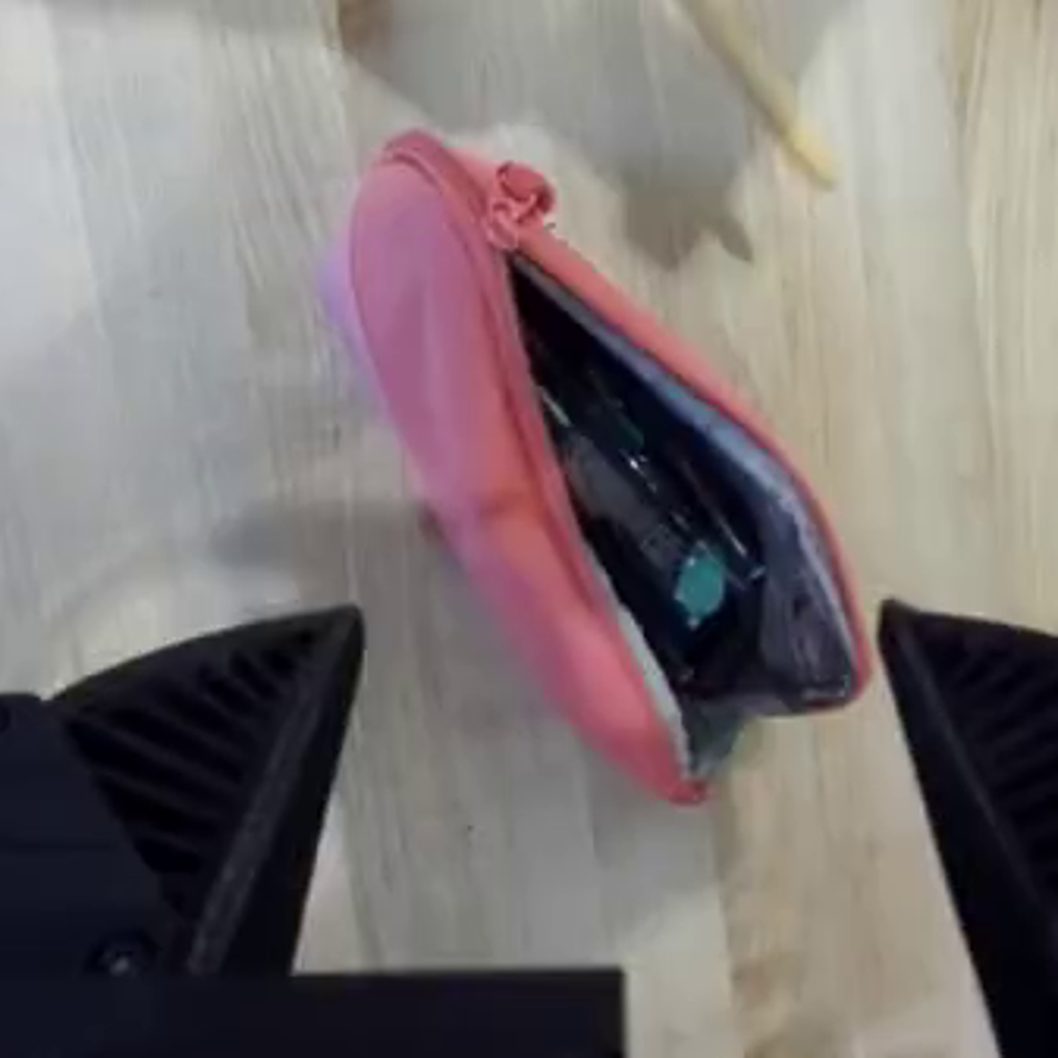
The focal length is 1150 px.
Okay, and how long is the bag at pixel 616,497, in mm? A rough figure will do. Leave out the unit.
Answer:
223
